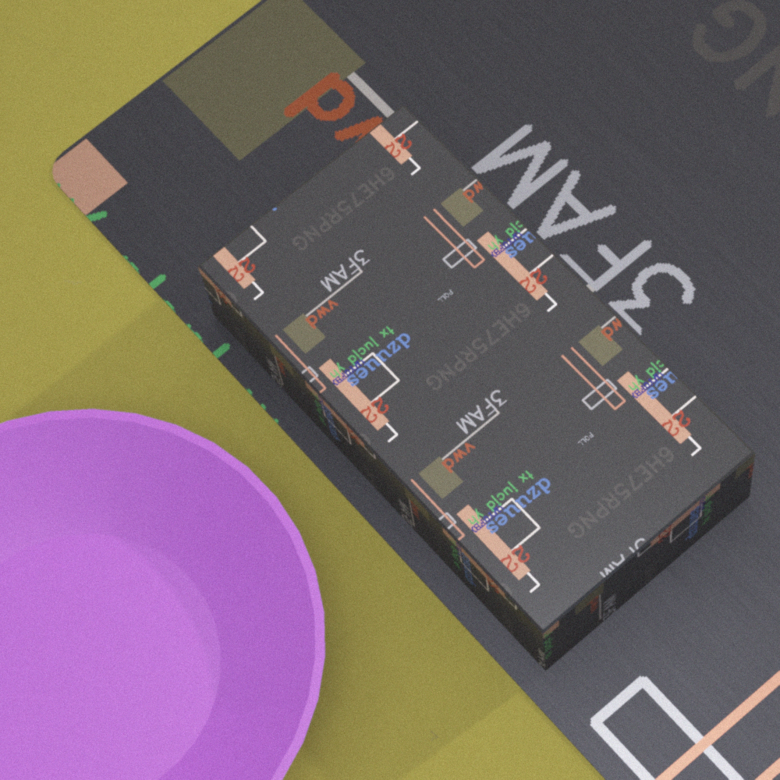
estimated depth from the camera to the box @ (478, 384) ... 83 cm.
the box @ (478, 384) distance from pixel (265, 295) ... 8 cm.
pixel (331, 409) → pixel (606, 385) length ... 9 cm.
